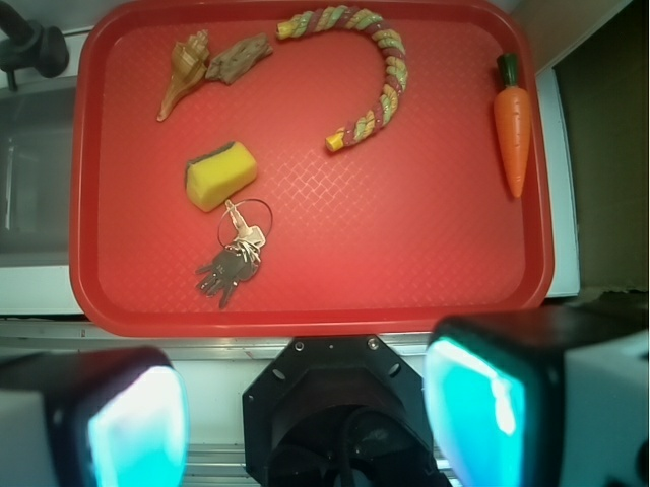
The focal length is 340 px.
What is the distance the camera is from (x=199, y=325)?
0.879ft

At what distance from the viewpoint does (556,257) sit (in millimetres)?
306

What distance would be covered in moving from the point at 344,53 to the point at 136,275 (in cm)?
27.0

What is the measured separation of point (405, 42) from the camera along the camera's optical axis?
30.1cm

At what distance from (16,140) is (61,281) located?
0.487ft

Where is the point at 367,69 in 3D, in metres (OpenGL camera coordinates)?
(0.053, 0.163, -0.298)

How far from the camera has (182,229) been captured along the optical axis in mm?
285

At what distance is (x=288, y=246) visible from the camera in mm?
287

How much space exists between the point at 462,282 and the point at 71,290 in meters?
0.349

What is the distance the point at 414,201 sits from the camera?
0.293 metres

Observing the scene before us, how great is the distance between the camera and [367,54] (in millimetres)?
299

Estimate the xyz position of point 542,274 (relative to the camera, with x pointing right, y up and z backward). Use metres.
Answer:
(0.204, -0.023, -0.282)

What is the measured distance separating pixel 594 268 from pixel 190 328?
14.42 inches

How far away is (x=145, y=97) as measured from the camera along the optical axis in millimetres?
292

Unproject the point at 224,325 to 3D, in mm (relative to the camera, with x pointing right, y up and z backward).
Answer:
(-67, -62, -268)

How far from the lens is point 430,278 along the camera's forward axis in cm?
28.9

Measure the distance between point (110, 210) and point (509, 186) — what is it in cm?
35.4

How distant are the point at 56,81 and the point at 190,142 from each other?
15.9 cm
